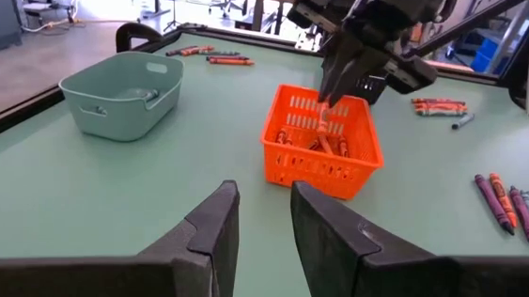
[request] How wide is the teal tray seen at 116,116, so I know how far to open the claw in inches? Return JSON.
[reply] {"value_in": 6.4}
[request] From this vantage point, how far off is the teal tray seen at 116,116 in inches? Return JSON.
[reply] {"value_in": 13.3}
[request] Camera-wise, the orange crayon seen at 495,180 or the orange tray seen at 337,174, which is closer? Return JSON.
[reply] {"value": "orange tray"}
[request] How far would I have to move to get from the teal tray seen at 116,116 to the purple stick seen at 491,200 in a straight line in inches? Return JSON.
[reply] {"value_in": 16.9}
